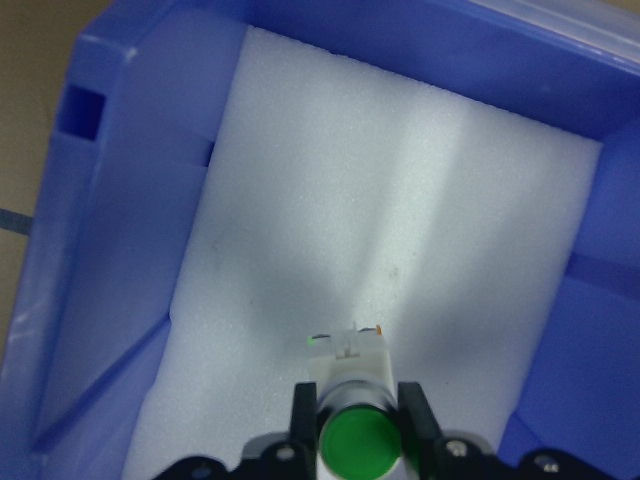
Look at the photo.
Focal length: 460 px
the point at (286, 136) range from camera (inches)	8.9
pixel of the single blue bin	(121, 249)
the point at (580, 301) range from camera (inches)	8.7
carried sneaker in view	False
